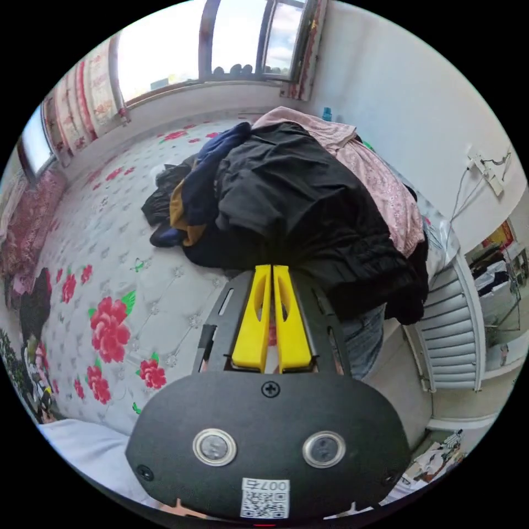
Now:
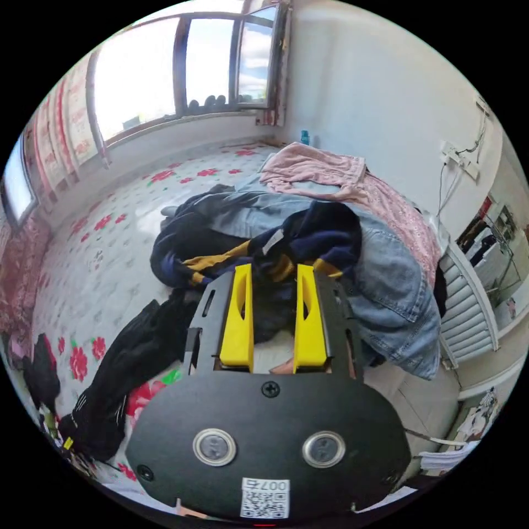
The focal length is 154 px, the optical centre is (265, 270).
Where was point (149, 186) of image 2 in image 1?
[160, 144]
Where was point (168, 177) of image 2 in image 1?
[180, 136]
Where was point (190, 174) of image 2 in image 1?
[199, 135]
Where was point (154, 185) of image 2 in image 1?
[165, 143]
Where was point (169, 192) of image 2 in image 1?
[176, 150]
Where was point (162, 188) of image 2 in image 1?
[171, 146]
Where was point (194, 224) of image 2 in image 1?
[181, 173]
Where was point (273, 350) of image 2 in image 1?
[214, 287]
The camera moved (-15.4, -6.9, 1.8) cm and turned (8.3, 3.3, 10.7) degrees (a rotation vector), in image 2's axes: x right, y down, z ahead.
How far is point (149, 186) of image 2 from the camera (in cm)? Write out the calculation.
In image 1: (160, 144)
Lens distortion: too large to triangulate
Depth by eye ≈ 77.7 cm
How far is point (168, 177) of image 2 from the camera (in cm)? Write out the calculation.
In image 1: (180, 136)
Lens distortion: too large to triangulate
Depth by eye ≈ 84.0 cm
